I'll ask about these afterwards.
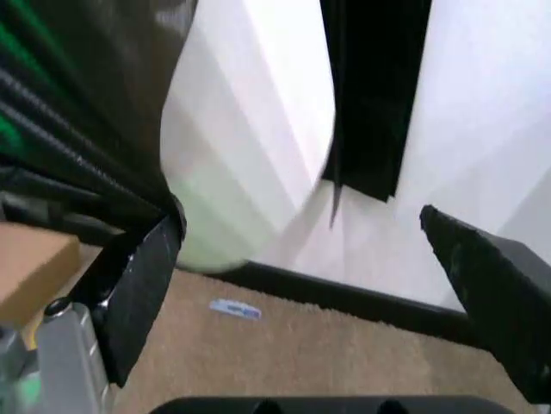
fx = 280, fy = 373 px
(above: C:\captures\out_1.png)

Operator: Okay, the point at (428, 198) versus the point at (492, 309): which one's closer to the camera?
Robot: The point at (492, 309) is the nearer one.
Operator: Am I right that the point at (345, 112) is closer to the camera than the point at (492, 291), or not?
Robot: no
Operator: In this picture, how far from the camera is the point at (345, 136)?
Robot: The camera is 417 mm from the point at (345, 136).
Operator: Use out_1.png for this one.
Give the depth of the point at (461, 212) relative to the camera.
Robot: I'd estimate 437 mm.
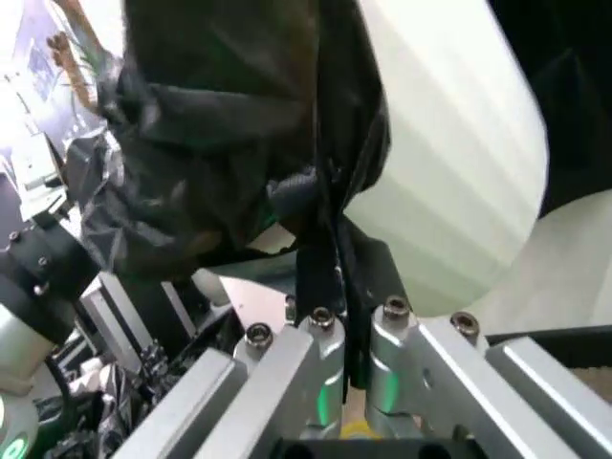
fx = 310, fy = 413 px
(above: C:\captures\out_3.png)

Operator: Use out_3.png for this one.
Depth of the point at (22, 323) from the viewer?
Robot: About 196 mm from the camera.
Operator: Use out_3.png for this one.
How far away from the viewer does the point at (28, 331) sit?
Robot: The depth is 197 mm.
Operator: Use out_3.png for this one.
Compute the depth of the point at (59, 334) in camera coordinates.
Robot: The camera is 209 mm from the point at (59, 334).
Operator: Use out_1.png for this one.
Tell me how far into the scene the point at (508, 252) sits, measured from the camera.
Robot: Somewhere near 81 mm.
